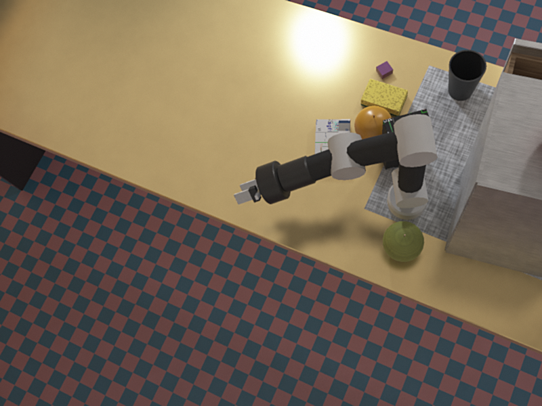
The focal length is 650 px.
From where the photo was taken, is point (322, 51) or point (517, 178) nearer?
point (517, 178)

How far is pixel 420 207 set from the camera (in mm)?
1344

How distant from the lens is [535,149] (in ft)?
3.210

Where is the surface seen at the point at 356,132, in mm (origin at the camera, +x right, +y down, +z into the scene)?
(185, -153, 1408)

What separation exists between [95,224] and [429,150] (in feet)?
5.421

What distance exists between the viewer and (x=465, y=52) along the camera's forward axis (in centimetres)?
137.3

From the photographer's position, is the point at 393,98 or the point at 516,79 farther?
the point at 393,98

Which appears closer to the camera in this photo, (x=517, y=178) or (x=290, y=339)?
(x=517, y=178)

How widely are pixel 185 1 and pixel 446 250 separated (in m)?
0.884

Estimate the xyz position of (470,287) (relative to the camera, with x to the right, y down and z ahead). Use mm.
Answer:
(401, 170, 1313)

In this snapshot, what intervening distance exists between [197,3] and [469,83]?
0.700 meters

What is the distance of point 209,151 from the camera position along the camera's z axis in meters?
1.488

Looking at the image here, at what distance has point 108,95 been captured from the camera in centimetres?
157.2

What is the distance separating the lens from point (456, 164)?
140.1 centimetres

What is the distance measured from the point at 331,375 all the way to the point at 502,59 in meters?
1.318

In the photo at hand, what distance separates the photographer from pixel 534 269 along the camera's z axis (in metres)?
1.268

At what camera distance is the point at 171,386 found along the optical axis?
7.213ft

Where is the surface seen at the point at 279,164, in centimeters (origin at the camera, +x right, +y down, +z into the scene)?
(1.6, -7.3, 125.3)

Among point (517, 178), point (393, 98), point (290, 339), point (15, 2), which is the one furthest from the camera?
point (290, 339)

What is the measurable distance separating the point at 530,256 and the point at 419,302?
238 millimetres

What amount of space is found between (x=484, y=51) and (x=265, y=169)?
1.562m

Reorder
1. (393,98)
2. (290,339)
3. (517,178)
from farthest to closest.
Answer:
(290,339)
(393,98)
(517,178)

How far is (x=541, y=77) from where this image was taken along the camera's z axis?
1.096 meters
